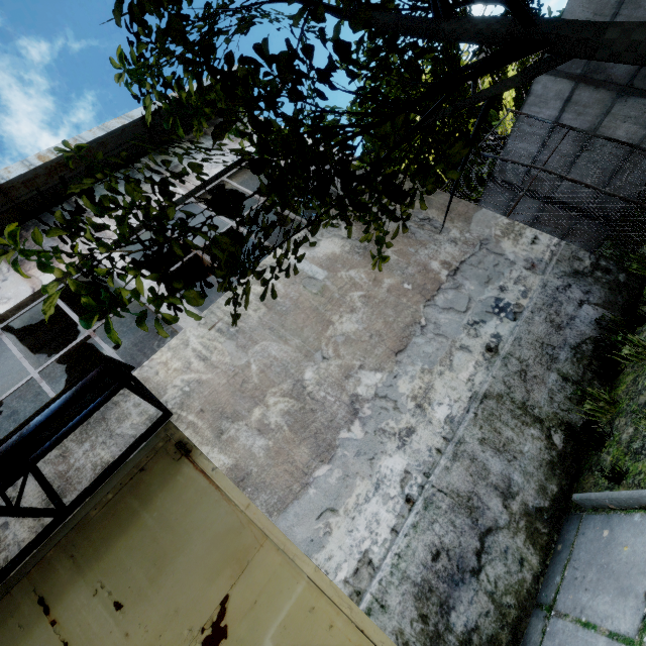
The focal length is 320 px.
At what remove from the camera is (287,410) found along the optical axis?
4316 millimetres

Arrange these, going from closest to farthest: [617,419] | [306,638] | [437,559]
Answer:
[306,638]
[437,559]
[617,419]

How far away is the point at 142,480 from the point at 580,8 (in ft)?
37.9

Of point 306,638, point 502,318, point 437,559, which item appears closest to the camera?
point 306,638

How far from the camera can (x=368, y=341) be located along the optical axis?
190 inches

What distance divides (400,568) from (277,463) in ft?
5.64

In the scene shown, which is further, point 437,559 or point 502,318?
point 502,318

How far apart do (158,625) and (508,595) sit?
3497 millimetres

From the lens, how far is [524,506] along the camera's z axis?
12.0ft

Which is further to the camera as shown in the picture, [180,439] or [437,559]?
[180,439]

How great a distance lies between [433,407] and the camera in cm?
429

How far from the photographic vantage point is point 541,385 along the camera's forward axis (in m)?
4.40

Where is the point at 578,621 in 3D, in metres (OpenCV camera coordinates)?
(2.09, 2.44, 2.64)

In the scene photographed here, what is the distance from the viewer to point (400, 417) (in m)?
4.23

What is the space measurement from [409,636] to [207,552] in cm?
218

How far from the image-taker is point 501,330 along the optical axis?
16.0 feet

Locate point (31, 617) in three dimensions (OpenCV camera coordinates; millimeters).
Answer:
(-2927, 2957, 3246)

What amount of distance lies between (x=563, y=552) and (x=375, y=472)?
1980mm

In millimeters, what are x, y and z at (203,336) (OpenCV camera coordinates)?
(-1834, 209, 4953)

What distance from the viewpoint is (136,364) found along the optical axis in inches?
434

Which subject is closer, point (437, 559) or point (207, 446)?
point (437, 559)

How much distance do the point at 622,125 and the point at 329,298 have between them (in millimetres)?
8378

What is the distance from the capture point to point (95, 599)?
3309 mm
